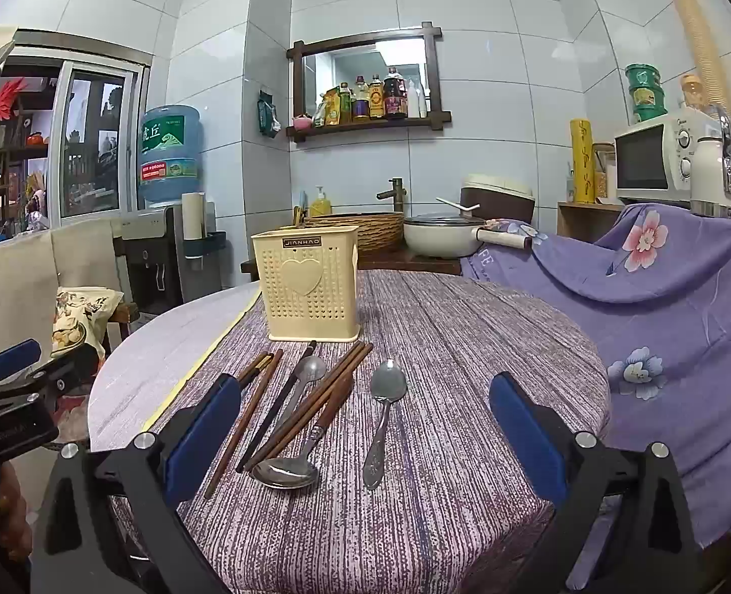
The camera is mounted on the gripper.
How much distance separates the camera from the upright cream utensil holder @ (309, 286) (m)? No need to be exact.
0.41
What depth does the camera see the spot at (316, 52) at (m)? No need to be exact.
1.19
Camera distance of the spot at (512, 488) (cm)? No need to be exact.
17
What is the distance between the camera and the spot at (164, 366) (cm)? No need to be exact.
36
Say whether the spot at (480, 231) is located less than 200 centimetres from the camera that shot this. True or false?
true
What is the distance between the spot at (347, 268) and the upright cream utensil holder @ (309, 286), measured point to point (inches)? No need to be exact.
2
